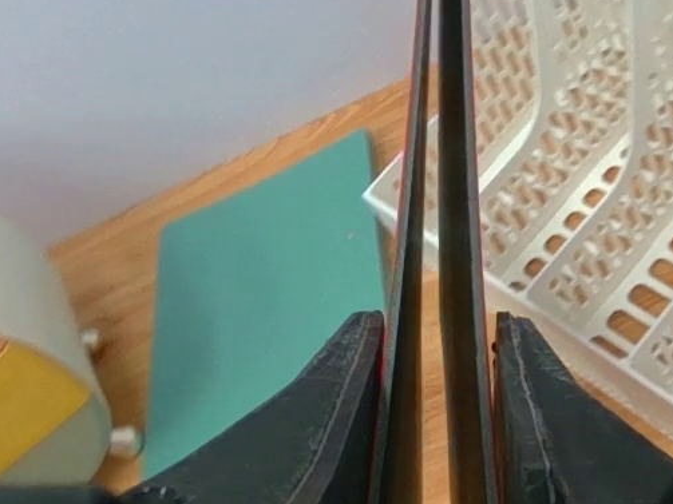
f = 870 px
(1) How far off is the spot at column 336, row 193 from whoever took this picture?
A: 349 millimeters
B: 773 millimeters
C: 519 millimeters
D: 1151 millimeters
Solution: B: 773 millimeters
(2) Need to know if the spot at column 23, row 127 is further from the camera than the spot at column 292, row 356.
A: No
B: Yes
Solution: B: Yes
(3) farther from camera: the spot at column 44, row 150 than the spot at column 22, row 350?
A: No
B: Yes
Solution: B: Yes
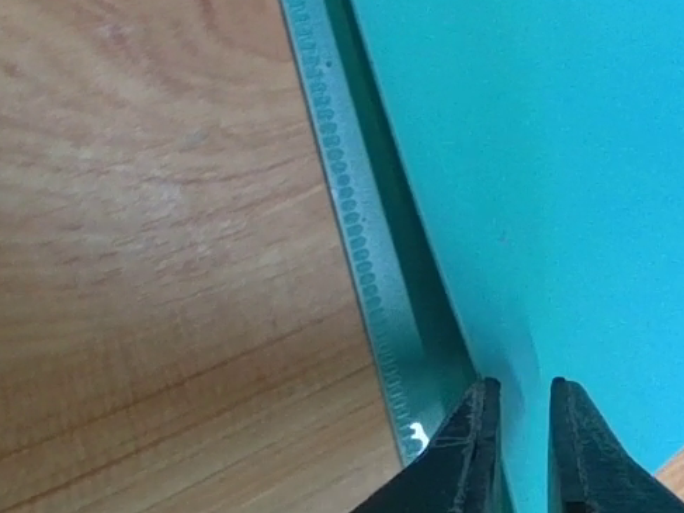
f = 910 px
(4) How far off is the spot at column 465, row 508 from whoever took this picture?
A: 91 millimeters
B: 43 millimeters
Solution: A: 91 millimeters
(5) Need to know if the spot at column 596, row 284 is further from the camera than the spot at column 443, row 49.
A: Yes
B: No
Solution: A: Yes
(6) farther from camera: the spot at column 521, row 423 than the spot at column 117, row 308?
A: No
B: Yes
Solution: B: Yes
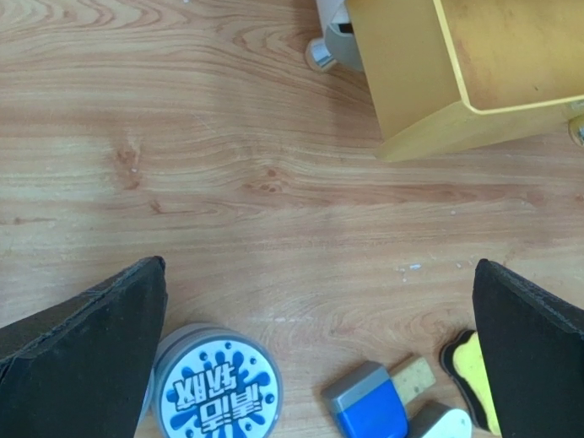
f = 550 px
(7) How far off is the spot at column 478, row 180 from whoever took this picture?
A: 424 millimeters
B: 909 millimeters
Solution: A: 424 millimeters
(8) Need to know if the spot at column 483, row 197 is further from the camera than the spot at column 107, row 67.
A: Yes
B: No
Solution: A: Yes
(9) farther from camera: the spot at column 324, row 434 than the spot at column 457, row 124?
A: Yes
B: No
Solution: A: Yes
